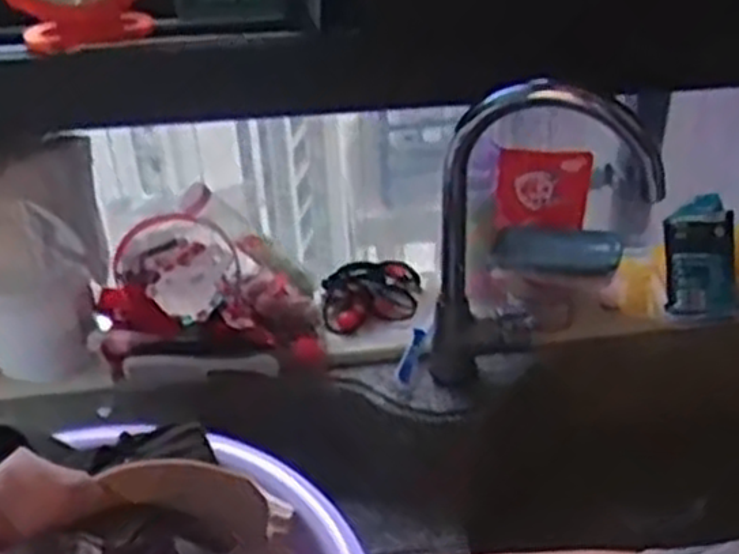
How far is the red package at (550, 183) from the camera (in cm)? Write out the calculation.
Opposite edges: (495, 187), (590, 187)
Physical span ~ 10.4 cm
Span in the image = 590 - 495 = 95 px
Focal length ~ 960 px
Depth = focal length * physical span / span in the image = 960 * 10.4 / 95 = 105.1 cm
